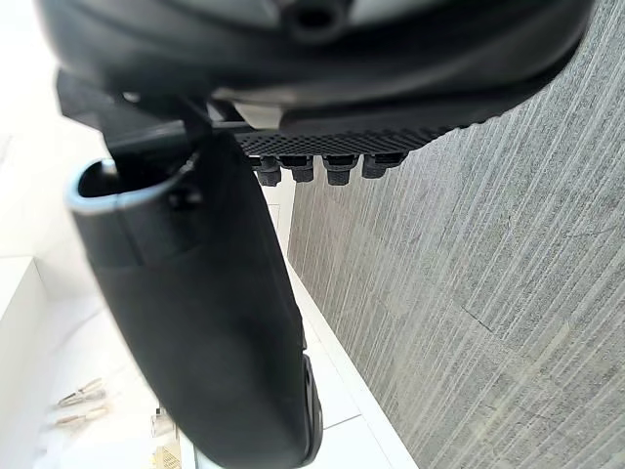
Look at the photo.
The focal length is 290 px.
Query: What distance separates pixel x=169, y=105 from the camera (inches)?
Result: Looks like 2.1 in.
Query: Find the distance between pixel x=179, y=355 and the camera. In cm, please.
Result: It's 5.8 cm away.
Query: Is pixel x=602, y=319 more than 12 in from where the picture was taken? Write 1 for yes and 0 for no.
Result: 1
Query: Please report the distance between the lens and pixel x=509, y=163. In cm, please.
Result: Depth: 70.3 cm.
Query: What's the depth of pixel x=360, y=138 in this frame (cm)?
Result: About 9.0 cm.
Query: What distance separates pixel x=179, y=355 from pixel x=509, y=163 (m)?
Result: About 0.832 m.
